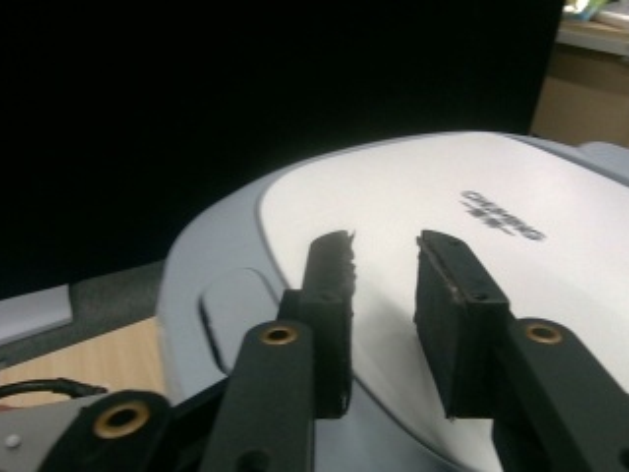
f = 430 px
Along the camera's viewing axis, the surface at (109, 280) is 1.52 metres out.
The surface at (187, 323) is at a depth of 0.13 metres.
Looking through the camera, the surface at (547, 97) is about 1.57 metres away.
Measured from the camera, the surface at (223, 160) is 1.28 metres away.
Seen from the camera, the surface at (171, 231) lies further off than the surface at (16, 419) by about 1.19 metres.
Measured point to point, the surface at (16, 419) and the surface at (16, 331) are 1.35 metres apart.
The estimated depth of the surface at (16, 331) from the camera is 1.33 metres.
